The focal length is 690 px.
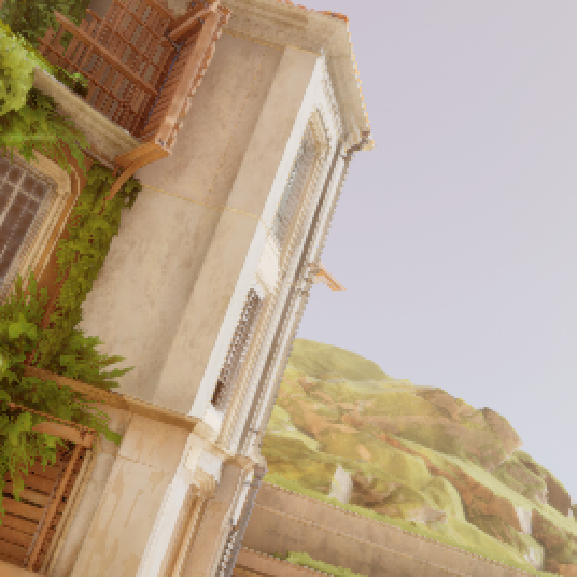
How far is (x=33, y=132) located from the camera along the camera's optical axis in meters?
11.8

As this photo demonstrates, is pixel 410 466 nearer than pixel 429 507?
No

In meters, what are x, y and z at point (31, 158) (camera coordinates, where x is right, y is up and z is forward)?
(-4.43, 2.21, 12.02)

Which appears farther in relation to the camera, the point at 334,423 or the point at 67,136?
the point at 334,423

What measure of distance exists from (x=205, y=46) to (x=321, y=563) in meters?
11.1

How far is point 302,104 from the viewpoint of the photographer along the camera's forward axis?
1371 centimetres

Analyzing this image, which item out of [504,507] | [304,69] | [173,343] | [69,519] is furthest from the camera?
[504,507]

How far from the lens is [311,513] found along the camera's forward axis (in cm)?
1611

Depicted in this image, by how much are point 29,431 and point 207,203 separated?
508 cm

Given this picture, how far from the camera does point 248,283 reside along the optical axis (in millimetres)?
12631

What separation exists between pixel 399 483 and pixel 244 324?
32.6 ft

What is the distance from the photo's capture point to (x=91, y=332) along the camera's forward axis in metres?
11.8

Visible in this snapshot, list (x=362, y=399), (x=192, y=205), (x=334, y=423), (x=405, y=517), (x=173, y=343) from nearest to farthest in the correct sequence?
(x=173, y=343), (x=192, y=205), (x=405, y=517), (x=334, y=423), (x=362, y=399)

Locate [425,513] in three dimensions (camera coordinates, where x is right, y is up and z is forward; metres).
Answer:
(4.19, -6.92, 20.73)

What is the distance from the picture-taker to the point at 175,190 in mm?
12917

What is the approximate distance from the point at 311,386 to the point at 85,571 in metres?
20.4

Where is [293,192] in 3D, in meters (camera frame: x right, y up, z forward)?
(0.13, 2.08, 15.39)

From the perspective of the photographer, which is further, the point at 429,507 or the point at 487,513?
the point at 487,513

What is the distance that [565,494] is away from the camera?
97.7 ft

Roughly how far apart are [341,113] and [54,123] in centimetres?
667

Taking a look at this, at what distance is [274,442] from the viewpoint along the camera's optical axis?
2213 cm

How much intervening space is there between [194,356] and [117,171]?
3.79 m

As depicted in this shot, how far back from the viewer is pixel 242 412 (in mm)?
13630
